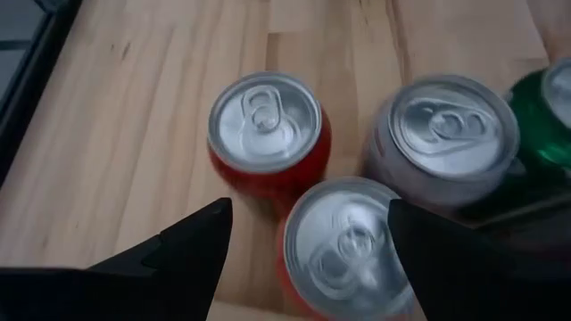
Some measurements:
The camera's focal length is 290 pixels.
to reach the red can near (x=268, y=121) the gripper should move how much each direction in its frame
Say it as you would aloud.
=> two centimetres to the left / three centimetres up / four centimetres forward
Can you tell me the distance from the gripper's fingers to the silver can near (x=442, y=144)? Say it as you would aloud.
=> seven centimetres
